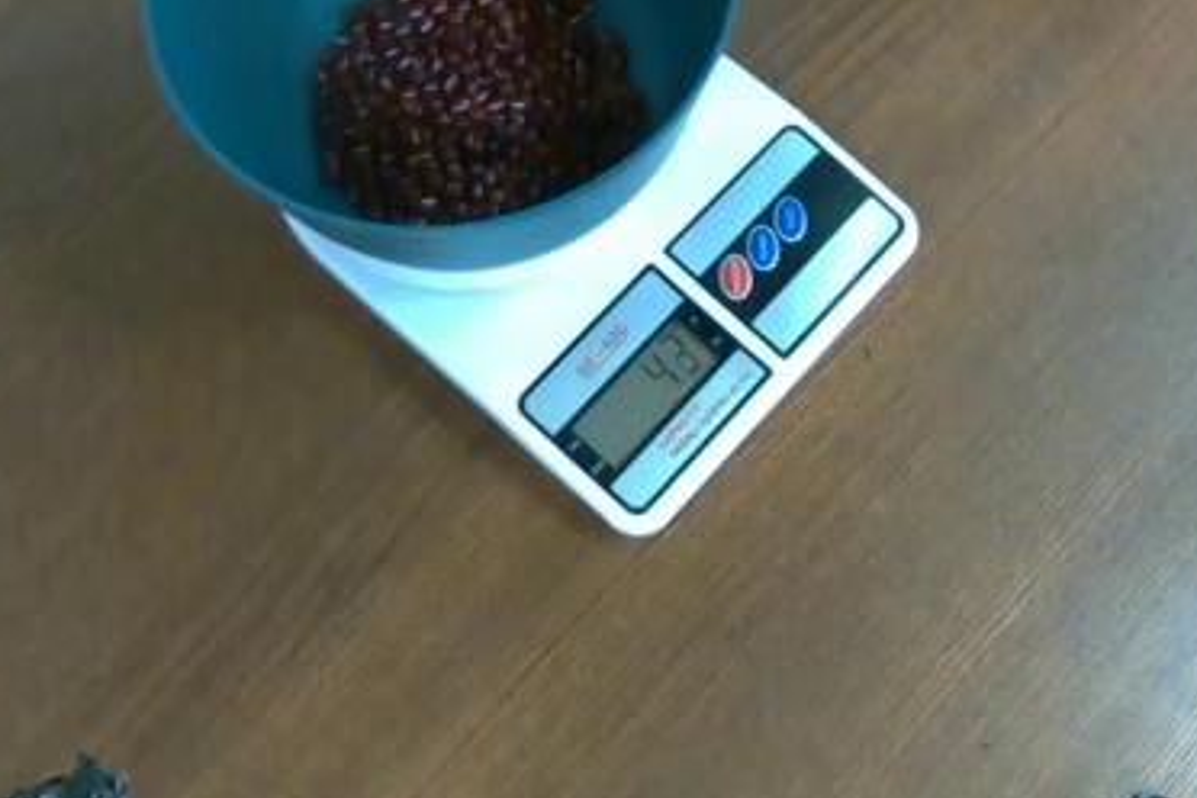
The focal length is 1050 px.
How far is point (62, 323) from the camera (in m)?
0.379
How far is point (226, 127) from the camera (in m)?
0.307
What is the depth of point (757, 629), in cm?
34.6
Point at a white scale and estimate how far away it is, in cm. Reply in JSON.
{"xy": [632, 342], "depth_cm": 35.0}
